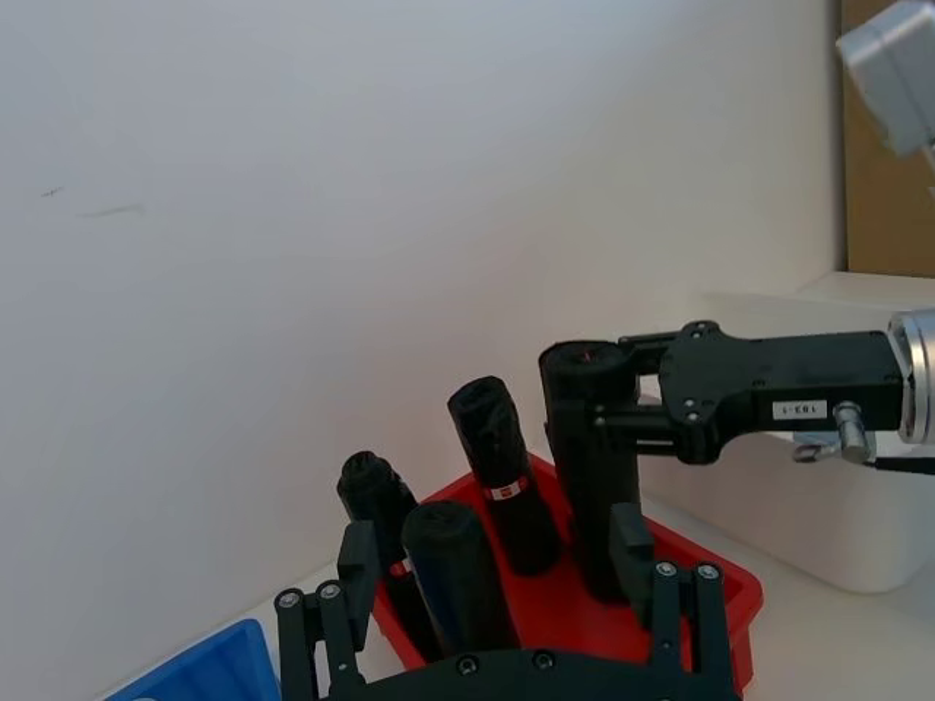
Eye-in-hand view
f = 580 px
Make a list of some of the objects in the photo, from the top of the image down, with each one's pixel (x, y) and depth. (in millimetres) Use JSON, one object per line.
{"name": "brown cardboard box", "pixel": [890, 200], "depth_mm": 743}
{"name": "white plastic container", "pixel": [853, 527], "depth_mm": 330}
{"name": "red plastic bin", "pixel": [552, 609], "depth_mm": 415}
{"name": "blue plastic bin", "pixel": [234, 663], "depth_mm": 389}

